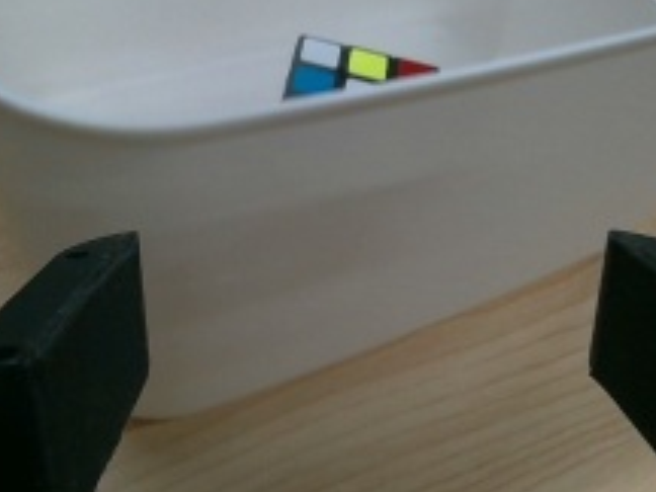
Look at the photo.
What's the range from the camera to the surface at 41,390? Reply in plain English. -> Approximately 0.066 m.
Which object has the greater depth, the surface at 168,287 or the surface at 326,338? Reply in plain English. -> My answer is the surface at 326,338.
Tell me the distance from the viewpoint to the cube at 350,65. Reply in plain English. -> Depth: 0.245 m.
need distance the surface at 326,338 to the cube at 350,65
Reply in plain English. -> Approximately 0.104 m.
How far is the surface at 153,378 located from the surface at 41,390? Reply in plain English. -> That's roughly 0.113 m.
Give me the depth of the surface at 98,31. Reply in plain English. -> Somewhere near 0.271 m.
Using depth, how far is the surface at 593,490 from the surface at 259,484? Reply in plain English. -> It comes to 0.118 m.
